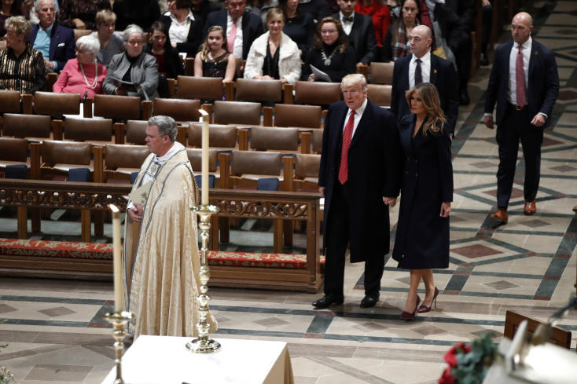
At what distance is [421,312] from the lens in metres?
14.6

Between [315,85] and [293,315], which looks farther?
[315,85]

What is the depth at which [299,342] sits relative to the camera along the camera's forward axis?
13.7m

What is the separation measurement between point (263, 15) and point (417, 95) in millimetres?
7697

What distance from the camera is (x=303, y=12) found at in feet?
69.2

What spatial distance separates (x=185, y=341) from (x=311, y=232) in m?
6.30

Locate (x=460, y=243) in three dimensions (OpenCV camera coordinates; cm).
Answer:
(136, 41, 1718)

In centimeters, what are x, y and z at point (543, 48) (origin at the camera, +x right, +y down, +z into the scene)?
(208, -117, 1768)

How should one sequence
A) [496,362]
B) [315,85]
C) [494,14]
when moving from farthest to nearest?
[494,14]
[315,85]
[496,362]

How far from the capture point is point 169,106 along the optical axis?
18.4m

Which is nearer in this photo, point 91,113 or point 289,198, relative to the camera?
point 289,198

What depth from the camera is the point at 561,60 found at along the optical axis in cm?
2656

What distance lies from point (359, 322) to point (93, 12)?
354 inches

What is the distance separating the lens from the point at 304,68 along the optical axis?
65.6 feet

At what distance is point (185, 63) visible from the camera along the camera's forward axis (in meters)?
20.8

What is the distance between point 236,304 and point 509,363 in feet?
32.6

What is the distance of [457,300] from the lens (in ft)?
49.5

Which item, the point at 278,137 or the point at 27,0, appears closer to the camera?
the point at 278,137

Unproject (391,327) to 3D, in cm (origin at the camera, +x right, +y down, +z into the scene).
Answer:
(68, 89, 1426)

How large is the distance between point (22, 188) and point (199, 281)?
3.86 metres

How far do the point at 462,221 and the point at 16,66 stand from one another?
4426 mm

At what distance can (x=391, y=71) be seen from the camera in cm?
1978

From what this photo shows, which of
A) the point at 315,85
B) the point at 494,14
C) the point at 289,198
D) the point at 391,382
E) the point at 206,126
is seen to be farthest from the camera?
the point at 494,14
